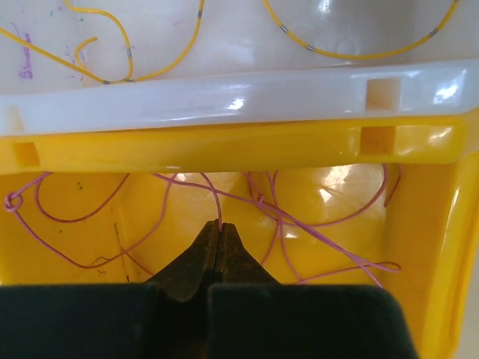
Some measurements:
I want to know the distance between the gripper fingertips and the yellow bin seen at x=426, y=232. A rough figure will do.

Approximately 86 mm

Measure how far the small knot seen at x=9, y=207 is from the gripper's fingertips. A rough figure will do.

Approximately 85 mm

